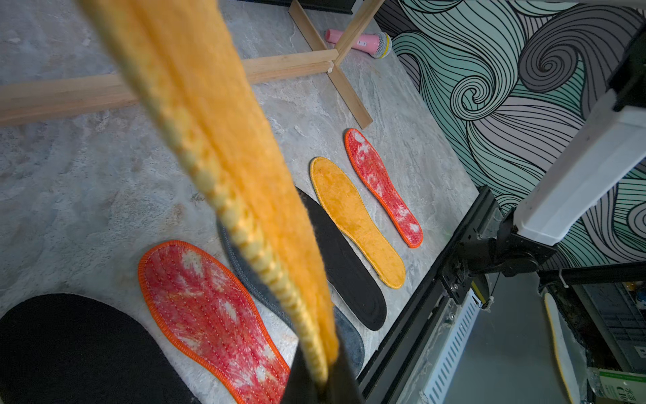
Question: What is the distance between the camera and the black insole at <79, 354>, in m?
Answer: 0.177 m or so.

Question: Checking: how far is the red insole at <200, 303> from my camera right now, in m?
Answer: Roughly 0.226 m.

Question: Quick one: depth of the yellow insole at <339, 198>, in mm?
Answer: Approximately 359 mm.

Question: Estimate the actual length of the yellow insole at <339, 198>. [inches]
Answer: Around 9.4 in, longest side.

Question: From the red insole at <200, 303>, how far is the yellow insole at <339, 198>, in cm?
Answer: 22.6 cm or so.

